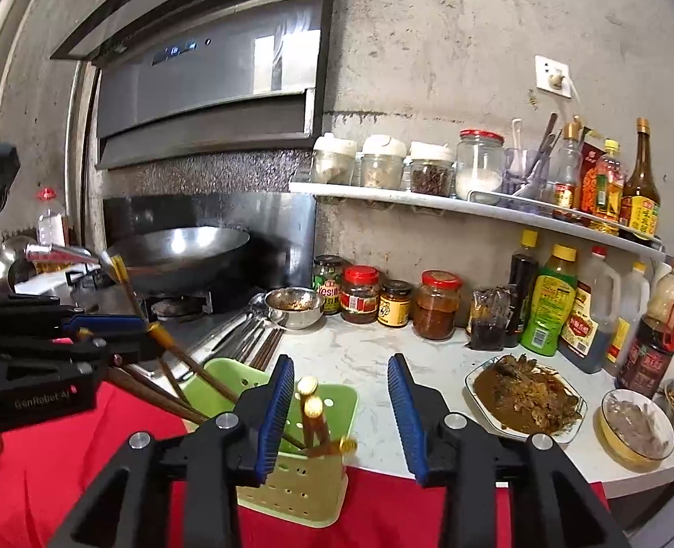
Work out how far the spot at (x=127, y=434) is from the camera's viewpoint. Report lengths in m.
0.283

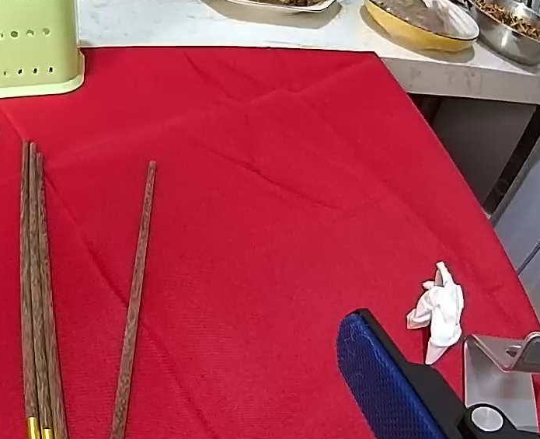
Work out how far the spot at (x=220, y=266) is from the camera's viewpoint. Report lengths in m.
0.318

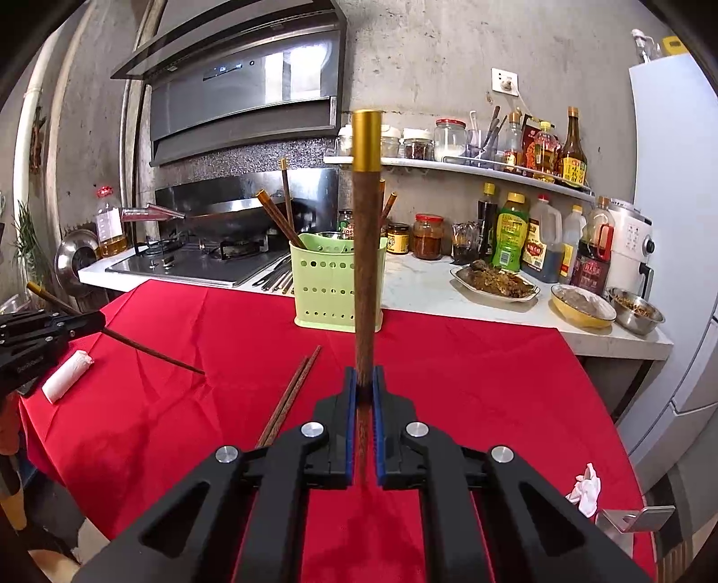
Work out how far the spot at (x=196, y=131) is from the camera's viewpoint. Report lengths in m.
0.786

